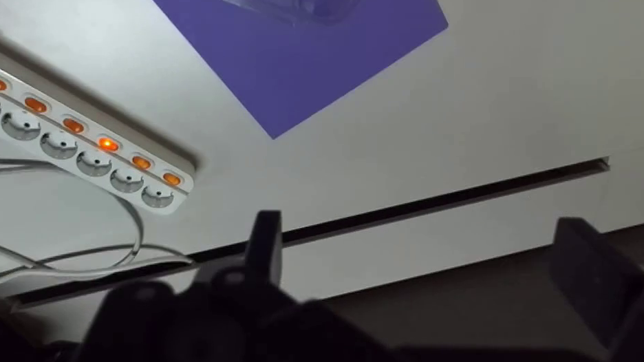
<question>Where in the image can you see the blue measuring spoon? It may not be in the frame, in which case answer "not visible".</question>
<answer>not visible</answer>
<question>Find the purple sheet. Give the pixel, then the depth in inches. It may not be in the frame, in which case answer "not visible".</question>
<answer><281, 89>, 24.2 in</answer>
